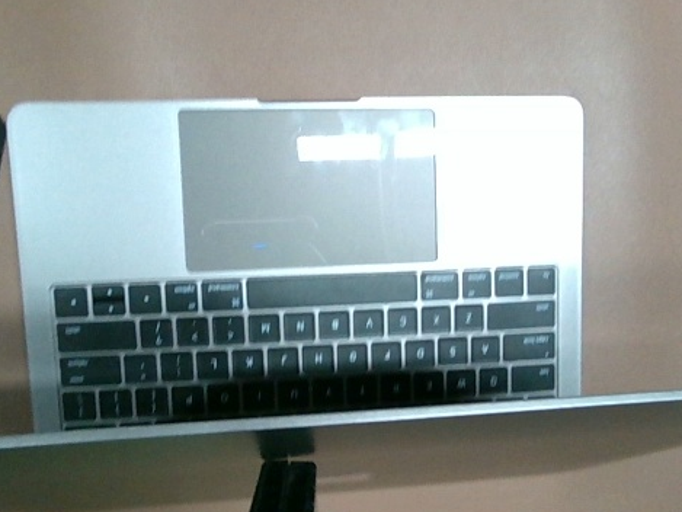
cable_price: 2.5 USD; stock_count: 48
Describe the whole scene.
A silver laptop sits open on a plain brown surface, with its trackpad toward the top of the view and its black keyboard below it. The edge of its screen runs across the lower part of the picture, and bright light washes out one side of the palm rest. A dark object pokes in at the bottom edge.

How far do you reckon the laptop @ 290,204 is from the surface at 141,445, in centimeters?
The direct distance between the laptop @ 290,204 and the surface at 141,445 works out to 16.6cm.

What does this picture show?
It shows an open silver laptop with black keys, seen upside down from above on a plain brown surface.

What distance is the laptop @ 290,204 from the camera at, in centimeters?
The scene depth at the laptop @ 290,204 is 29.9cm.

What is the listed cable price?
2.5 USD

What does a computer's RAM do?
It temporarily holds the data and programs the computer is currently using.

